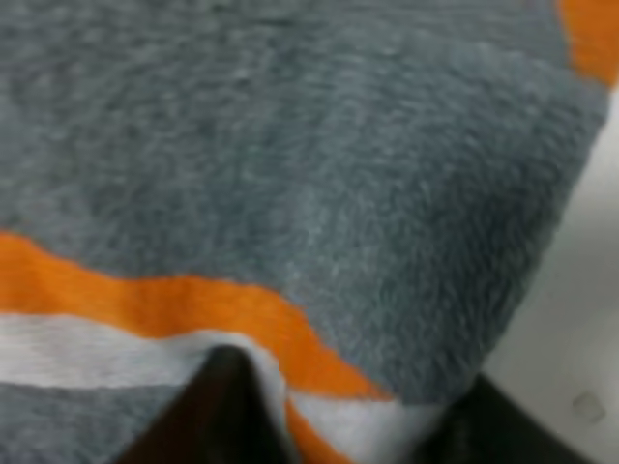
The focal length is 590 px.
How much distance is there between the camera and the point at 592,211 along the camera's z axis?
11.4 centimetres

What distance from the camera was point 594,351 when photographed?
4.96 inches

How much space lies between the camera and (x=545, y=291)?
0.121m

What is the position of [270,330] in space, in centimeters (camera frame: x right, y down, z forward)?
(-0.7, 1.7, 10.0)

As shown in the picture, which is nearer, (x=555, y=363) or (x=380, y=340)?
(x=380, y=340)

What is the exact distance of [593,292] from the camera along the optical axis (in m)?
0.121

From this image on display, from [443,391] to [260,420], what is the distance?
0.028 meters

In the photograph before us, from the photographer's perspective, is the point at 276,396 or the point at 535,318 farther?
the point at 535,318

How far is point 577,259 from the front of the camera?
118mm

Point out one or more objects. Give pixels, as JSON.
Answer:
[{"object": "towel", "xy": [319, 193]}]

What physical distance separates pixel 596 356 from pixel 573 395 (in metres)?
0.011

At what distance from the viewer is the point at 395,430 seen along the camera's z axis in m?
0.086

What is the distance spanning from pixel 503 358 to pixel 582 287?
0.072ft

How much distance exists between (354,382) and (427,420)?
13 millimetres

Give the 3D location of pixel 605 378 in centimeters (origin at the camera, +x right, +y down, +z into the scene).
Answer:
(6.4, 3.1, 12.9)

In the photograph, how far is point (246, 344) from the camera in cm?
10.3

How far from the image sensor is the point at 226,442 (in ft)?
0.264
